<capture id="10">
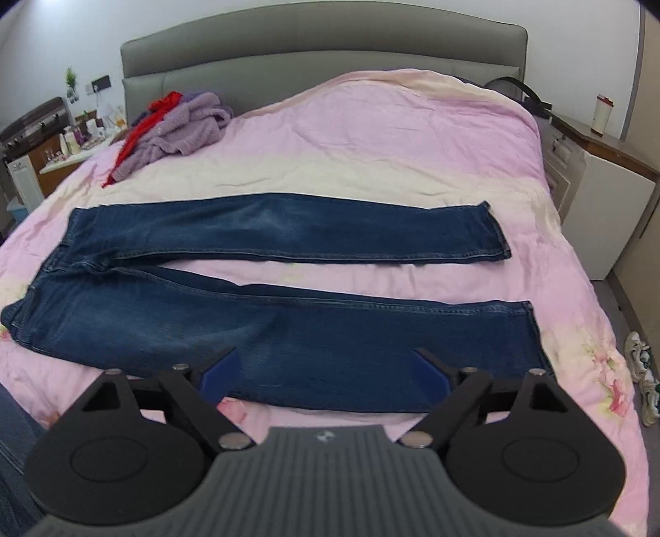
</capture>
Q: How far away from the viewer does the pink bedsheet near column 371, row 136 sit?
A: Roughly 77 centimetres
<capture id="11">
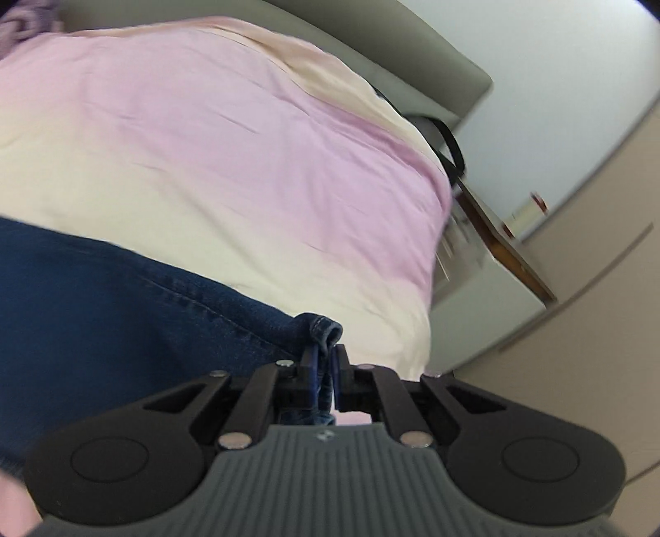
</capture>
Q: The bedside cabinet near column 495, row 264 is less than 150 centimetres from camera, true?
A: Yep
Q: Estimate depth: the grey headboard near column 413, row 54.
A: Roughly 65 centimetres
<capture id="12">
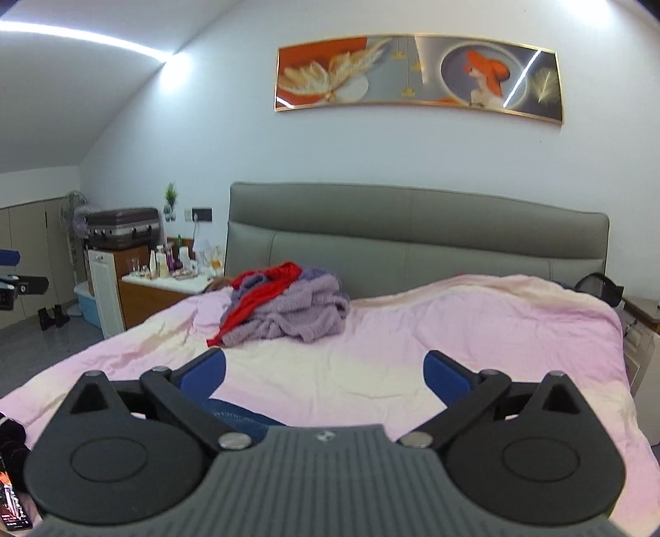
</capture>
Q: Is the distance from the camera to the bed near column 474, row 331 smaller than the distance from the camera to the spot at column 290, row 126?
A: Yep
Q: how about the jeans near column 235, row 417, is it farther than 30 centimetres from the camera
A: Yep
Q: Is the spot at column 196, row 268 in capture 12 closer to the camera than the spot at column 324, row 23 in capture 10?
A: Nope
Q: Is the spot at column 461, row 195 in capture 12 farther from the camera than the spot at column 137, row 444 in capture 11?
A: Yep
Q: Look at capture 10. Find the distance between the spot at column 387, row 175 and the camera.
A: Roughly 68 centimetres
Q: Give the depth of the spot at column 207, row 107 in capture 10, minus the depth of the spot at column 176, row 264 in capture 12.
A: -85 centimetres
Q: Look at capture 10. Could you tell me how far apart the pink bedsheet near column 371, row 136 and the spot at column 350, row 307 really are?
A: Roughly 54 centimetres
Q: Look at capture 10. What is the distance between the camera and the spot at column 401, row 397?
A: Roughly 33 centimetres
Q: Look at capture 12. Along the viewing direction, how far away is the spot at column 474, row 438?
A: Roughly 5 centimetres
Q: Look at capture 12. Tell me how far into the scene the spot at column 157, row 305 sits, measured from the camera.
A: Roughly 149 centimetres
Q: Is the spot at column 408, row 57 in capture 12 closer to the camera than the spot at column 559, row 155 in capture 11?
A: Nope
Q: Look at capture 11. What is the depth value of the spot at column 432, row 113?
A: Roughly 74 centimetres
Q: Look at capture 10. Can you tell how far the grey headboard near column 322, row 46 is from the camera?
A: Roughly 94 centimetres
